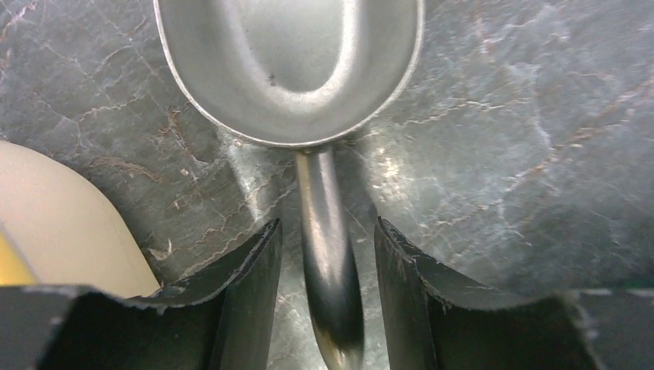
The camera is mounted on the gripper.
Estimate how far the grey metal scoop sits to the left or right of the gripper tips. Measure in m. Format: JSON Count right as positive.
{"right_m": -0.015}

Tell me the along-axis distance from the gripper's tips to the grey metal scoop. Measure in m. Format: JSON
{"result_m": 0.047}

